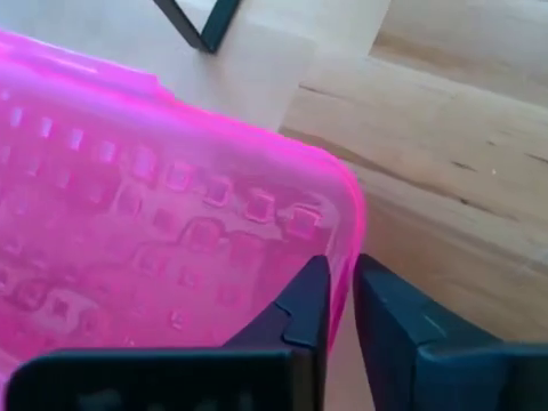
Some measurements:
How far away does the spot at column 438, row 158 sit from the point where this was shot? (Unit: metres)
Roughly 0.140m
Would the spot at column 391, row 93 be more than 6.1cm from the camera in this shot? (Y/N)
Y
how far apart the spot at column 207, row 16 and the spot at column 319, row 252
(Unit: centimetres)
Roughly 12.7cm
